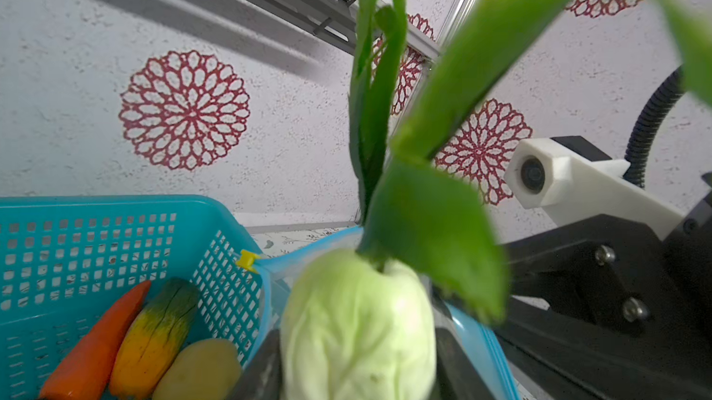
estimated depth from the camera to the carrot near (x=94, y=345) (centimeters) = 27
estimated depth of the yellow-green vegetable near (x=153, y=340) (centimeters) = 28
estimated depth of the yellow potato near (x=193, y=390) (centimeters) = 26
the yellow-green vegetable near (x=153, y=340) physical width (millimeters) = 47
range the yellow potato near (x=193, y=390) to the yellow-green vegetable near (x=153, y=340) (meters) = 0.06
